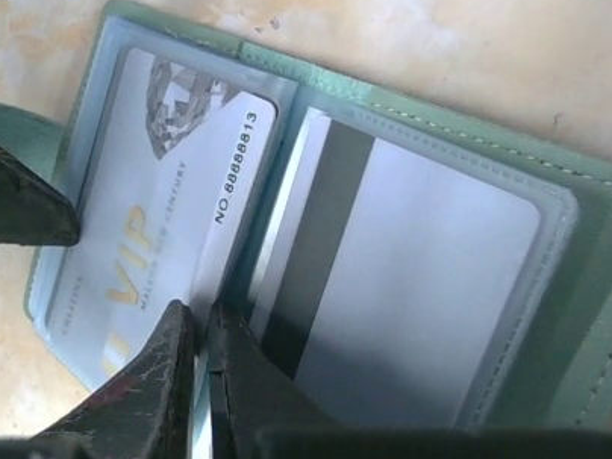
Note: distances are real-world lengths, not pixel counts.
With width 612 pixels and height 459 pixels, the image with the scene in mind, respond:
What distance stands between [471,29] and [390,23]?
0.70 inches

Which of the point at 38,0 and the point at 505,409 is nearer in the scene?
the point at 505,409

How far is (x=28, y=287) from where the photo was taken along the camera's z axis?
0.210 metres

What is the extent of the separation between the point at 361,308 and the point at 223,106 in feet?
0.187

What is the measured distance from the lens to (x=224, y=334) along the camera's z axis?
120mm

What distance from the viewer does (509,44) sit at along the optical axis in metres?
0.123

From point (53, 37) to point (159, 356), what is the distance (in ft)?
0.480

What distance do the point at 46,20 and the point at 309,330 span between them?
149mm

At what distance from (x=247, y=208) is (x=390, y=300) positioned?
3.9 cm

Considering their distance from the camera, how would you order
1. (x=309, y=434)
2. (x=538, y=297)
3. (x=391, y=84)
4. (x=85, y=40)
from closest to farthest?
(x=309, y=434) < (x=538, y=297) < (x=391, y=84) < (x=85, y=40)

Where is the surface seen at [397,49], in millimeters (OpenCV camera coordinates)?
(18, -37, 136)

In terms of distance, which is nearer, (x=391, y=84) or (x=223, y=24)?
(x=391, y=84)

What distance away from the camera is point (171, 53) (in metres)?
0.161

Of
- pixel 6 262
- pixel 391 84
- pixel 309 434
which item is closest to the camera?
pixel 309 434

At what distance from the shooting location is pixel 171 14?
17.5 cm

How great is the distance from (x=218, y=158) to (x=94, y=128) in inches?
1.92

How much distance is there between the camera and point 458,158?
0.118m

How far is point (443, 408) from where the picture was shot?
117 mm

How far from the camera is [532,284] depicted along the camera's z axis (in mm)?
109

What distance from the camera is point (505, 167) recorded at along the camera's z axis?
0.372 ft

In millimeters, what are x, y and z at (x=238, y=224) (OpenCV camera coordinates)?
(-15, -1, 144)

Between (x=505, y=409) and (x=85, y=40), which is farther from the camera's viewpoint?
(x=85, y=40)

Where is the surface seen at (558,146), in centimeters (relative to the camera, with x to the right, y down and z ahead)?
(4.2, -1.4, 11.6)
